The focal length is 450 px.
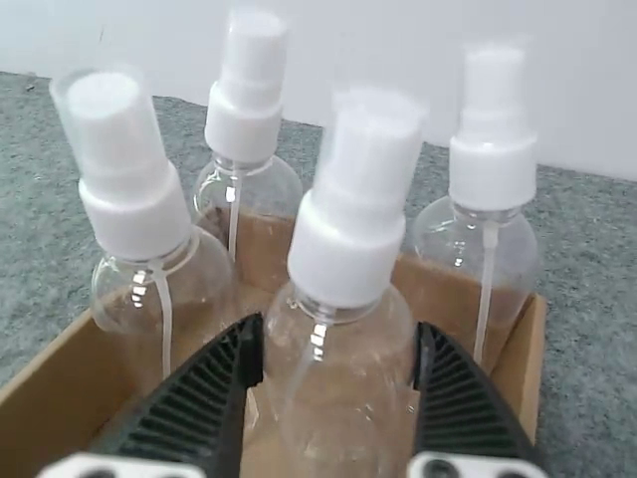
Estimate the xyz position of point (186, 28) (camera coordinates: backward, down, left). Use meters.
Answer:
(-0.359, -0.168, 0.112)

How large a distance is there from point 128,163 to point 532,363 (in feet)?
0.453

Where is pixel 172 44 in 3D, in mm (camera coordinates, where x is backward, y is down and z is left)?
(-372, -161, 128)

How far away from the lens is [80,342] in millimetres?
179

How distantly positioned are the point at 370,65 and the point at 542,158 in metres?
0.147

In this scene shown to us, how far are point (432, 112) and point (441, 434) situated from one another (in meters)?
0.296

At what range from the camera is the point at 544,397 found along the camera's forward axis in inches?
8.11

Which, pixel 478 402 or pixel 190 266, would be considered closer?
pixel 478 402

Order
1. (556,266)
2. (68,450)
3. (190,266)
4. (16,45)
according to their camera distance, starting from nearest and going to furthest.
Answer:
(190,266)
(68,450)
(556,266)
(16,45)

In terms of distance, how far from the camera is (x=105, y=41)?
38.9 cm

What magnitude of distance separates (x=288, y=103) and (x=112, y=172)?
0.289 metres

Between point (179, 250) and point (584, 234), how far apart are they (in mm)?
260

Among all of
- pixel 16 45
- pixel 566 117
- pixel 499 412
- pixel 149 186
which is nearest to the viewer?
pixel 499 412

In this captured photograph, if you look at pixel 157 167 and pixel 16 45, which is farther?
pixel 16 45

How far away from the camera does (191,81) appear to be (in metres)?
0.392

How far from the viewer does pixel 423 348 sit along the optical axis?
0.366 ft

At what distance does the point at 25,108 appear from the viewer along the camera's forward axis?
0.411 m

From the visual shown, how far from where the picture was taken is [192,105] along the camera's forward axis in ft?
1.350

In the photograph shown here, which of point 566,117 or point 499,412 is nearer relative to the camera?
point 499,412

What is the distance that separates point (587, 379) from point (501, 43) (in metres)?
0.212

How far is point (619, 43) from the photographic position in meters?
0.272

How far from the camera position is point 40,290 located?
248 mm

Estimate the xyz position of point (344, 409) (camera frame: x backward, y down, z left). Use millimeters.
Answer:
(-116, 44, -4)
